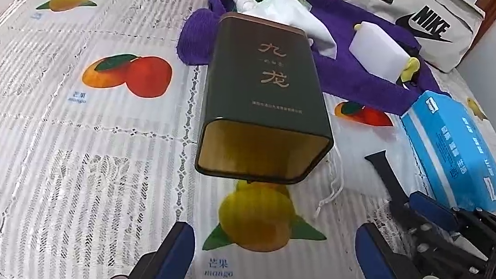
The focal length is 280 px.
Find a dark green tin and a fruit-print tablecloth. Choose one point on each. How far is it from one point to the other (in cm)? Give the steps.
Dark green tin: pixel (264, 93), depth ≈ 16.5 cm
Fruit-print tablecloth: pixel (53, 157), depth ≈ 15.2 cm
Difference across the image ≈ 15.5 cm
Depth difference = 16.5 − 15.2 = 1.3 cm
Straight-line distance = √(difference across the image² + depth difference²) = √(15.5² + 1.3²) = 15.6 cm
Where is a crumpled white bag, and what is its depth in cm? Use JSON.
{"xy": [279, 7], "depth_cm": 24.9}
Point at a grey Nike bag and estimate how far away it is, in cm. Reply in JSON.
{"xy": [411, 12], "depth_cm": 41.1}
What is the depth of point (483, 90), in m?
0.616
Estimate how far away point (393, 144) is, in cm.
28.9
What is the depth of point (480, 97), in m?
0.628
